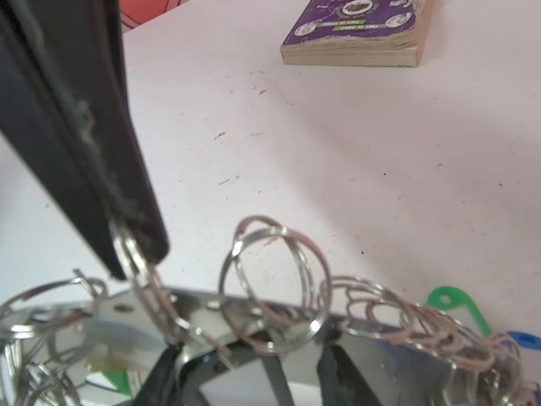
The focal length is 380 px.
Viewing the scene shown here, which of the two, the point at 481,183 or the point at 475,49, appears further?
the point at 475,49

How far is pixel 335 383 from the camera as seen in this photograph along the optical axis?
86mm

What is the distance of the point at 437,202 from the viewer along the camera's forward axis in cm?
25.0

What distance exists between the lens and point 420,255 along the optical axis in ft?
0.760

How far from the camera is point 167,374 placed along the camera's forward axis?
85 millimetres

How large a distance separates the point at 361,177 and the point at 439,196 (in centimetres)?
5.0

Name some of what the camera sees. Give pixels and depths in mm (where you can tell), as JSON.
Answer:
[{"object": "keyring", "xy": [9, 363]}, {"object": "keys", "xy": [241, 402]}, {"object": "book", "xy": [367, 8], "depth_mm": 368}, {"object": "desk", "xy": [492, 162], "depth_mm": 260}]

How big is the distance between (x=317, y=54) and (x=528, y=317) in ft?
0.849

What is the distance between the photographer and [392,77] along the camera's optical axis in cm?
33.5

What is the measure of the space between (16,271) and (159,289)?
286 mm

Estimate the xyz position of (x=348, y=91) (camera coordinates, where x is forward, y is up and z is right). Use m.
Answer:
(0.337, 0.094, 0.068)

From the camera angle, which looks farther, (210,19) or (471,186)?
(210,19)

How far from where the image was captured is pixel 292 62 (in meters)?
0.382

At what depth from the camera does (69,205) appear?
0.060 metres

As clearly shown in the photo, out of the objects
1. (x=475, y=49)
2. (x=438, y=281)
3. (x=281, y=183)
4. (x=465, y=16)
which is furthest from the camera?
(x=465, y=16)

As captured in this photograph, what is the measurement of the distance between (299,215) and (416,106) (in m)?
0.132

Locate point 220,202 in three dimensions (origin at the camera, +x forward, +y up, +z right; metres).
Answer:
(0.291, 0.002, -0.039)

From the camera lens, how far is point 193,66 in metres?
0.430
